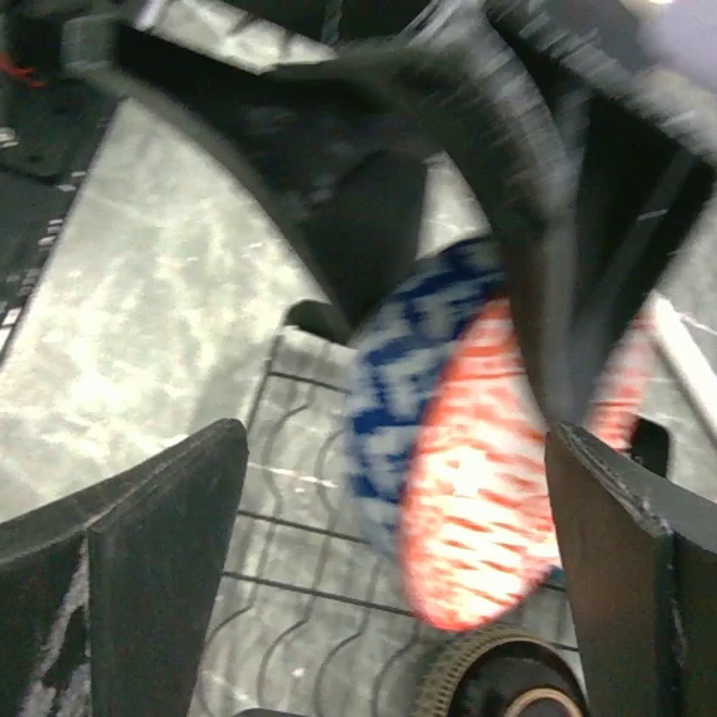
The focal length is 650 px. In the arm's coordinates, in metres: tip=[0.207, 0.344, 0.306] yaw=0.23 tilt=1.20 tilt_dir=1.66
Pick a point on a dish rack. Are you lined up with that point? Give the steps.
Dish rack: at (318, 649)
Going straight down, the gripper lands at: (396, 436)
Error right in the image ≈ 0.049 m, ignoring height (the point only appears left of the landing spot because of the viewpoint)
Error up in the image ≈ -0.081 m
Image right, in the arm's axes = (cos(yaw), sin(yaw)) = (cos(0.23), sin(0.23)) = (0.974, 0.228)
Image up, in the arm's axes = (-sin(yaw), cos(yaw)) = (-0.228, 0.974)
Move = error right × image right + error up × image up = 0.049 × (0.974, 0.228) + (-0.081) × (-0.228, 0.974) = (0.066, -0.068) m
Target = tip + move = (0.207, 0.344) + (0.066, -0.068) = (0.273, 0.276) m
Length of the move = √(0.066² + (-0.068)²) = 0.095 m
Lined up (within 0.02 m)? 0.095 ≥ 0.02, so no
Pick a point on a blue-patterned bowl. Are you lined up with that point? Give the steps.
Blue-patterned bowl: at (411, 332)
Going straight down, the gripper lands at: (396, 436)
Error right in the image ≈ -0.003 m
Error up in the image ≈ 0.019 m
Image right, in the arm's axes = (cos(yaw), sin(yaw)) = (cos(0.23), sin(0.23)) = (0.974, 0.228)
Image up, in the arm's axes = (-sin(yaw), cos(yaw)) = (-0.228, 0.974)
Move = error right × image right + error up × image up = -0.003 × (0.974, 0.228) + 0.019 × (-0.228, 0.974) = (-0.007, 0.018) m
Target = tip + move = (0.207, 0.344) + (-0.007, 0.018) = (0.200, 0.362) m
Length of the move = √((-0.007)² + 0.018²) = 0.019 m
Lined up (within 0.02 m)? 0.019 < 0.02, so yes
